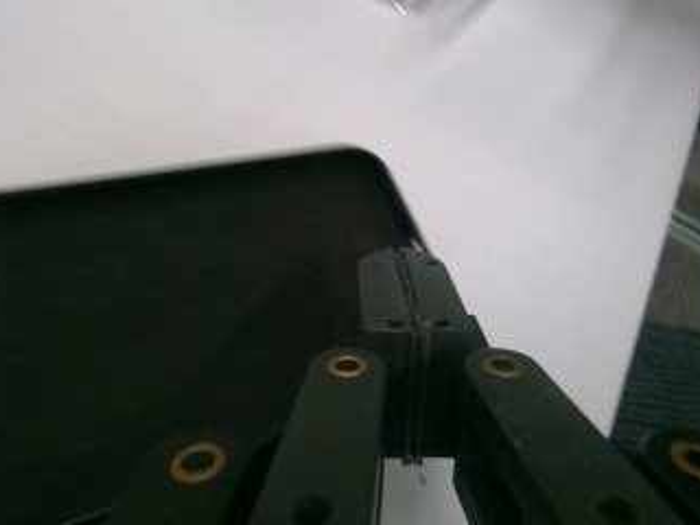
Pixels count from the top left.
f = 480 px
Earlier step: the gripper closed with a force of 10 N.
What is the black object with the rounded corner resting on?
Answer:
A white surface.
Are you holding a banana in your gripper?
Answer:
No, there's no banana in it.
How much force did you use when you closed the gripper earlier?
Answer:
10 N.
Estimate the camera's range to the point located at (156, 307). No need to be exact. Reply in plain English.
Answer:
The point located at (156, 307) sits about 11 cm away.
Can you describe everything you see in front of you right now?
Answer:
My dark gripper, with its fingers closed and brass-coloured rings at its joints, is over the corner of a black, tray-like object with a raised rim. The black object rests on a plain white surface, and a bit of something clear and shiny shows at the top edge. Past the right edge of the white surface there is a darker, greyish and bluish area.
